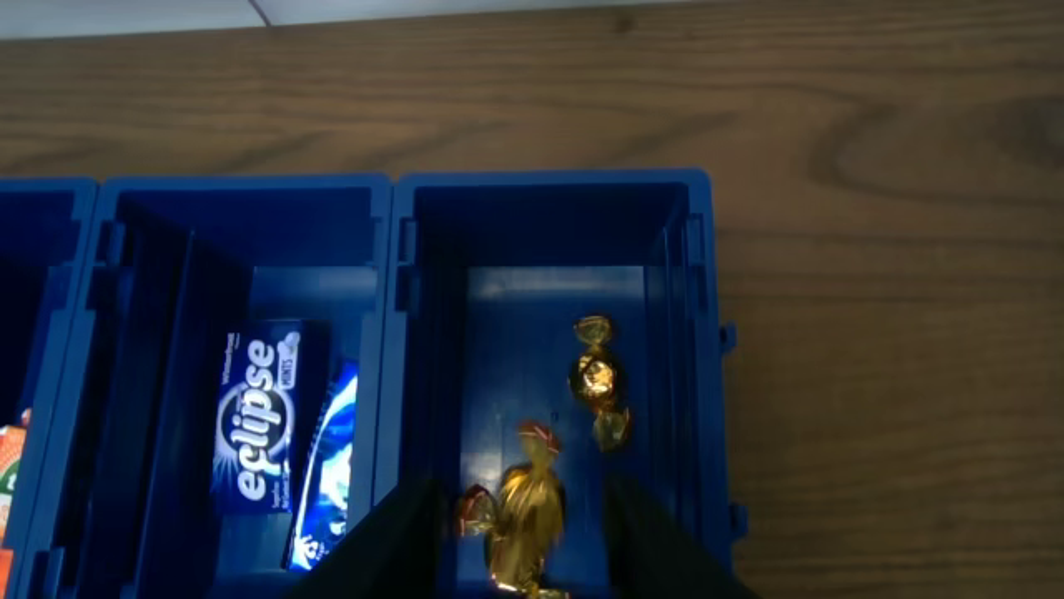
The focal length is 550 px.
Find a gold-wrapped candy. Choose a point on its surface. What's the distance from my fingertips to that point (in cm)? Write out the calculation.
Where the fingertips would meet: pixel (530, 472), depth ≈ 9.9 cm
Gold-wrapped candy: pixel (596, 375), depth ≈ 22.6 cm
Forward = object depth − fingertip depth = 22.6 − 9.9 = 12.7 cm
Right of the fingertips ≈ 2.7 cm
Down from the fingertips ≈ -0.1 cm
Straight-line distance = √(forward² + right² + down²) = √(12.7² + 2.7² + (-0.1)²) = 13.0 cm
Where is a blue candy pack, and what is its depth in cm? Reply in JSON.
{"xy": [320, 529], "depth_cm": 20.1}
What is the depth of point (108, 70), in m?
0.29
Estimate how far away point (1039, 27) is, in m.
0.27
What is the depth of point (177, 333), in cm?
20.1
